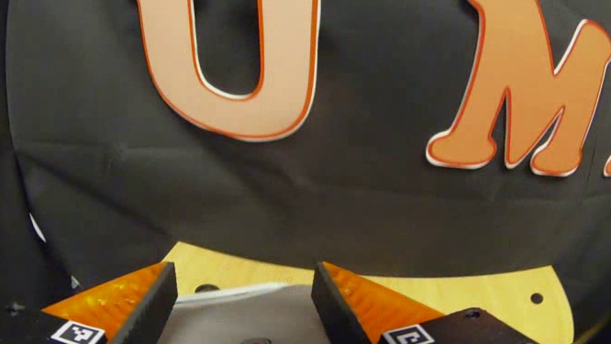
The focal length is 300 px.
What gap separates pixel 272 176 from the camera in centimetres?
48.2

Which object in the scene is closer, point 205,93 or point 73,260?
point 205,93

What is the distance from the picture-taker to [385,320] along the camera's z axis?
9.8cm

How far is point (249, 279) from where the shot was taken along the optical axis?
0.666m

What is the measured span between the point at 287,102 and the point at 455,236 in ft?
1.547

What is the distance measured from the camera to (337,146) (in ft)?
1.431

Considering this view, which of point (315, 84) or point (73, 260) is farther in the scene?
point (73, 260)

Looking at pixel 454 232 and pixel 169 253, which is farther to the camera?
pixel 169 253

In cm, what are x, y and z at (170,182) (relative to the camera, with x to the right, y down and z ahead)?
(-25.0, 2.7, 50.8)

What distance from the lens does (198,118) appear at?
430 mm

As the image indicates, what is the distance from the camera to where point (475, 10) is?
0.296m

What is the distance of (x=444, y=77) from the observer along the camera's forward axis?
1.183 ft

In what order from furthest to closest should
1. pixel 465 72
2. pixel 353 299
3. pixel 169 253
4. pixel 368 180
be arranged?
pixel 169 253 > pixel 368 180 > pixel 465 72 > pixel 353 299

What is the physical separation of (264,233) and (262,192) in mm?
128

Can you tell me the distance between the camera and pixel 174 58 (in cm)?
38.3

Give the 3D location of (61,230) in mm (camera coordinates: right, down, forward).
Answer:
(-604, 206, 549)

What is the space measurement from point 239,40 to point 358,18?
0.168 m

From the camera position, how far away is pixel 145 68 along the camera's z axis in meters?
0.402

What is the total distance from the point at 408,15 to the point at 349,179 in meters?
0.292

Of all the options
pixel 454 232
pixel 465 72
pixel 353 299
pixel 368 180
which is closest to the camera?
pixel 353 299

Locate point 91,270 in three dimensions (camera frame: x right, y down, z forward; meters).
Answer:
(-0.590, 0.361, 0.648)

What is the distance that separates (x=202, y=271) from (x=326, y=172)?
0.442 metres

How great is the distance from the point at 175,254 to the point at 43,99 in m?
0.533
